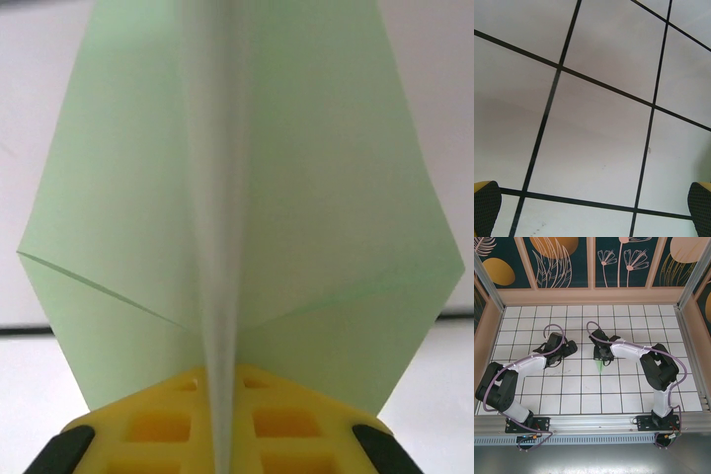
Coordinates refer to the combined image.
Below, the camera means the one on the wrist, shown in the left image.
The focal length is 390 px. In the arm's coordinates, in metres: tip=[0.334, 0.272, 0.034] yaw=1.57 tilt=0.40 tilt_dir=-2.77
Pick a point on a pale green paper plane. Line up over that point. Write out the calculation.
Pale green paper plane: pixel (135, 197)
Going straight down, the gripper lands at: (229, 359)
Error right in the picture ≈ -0.028 m
Error up in the picture ≈ 0.046 m
Picture right, in the arm's axes = (cos(yaw), sin(yaw)) = (cos(1.57), sin(1.57)) = (0.001, 1.000)
Picture up, in the arm's axes = (-sin(yaw), cos(yaw)) = (-1.000, 0.001)
Move = error right × picture right + error up × picture up = -0.028 × (0.001, 1.000) + 0.046 × (-1.000, 0.001) = (-0.046, -0.028) m
New position = tip + move = (0.334, 0.272) + (-0.046, -0.028) = (0.288, 0.244) m
Length of the move = √((-0.046)² + (-0.028)²) = 0.054 m
Lined up before the move (within 0.02 m)? 0.054 ≥ 0.02, so no
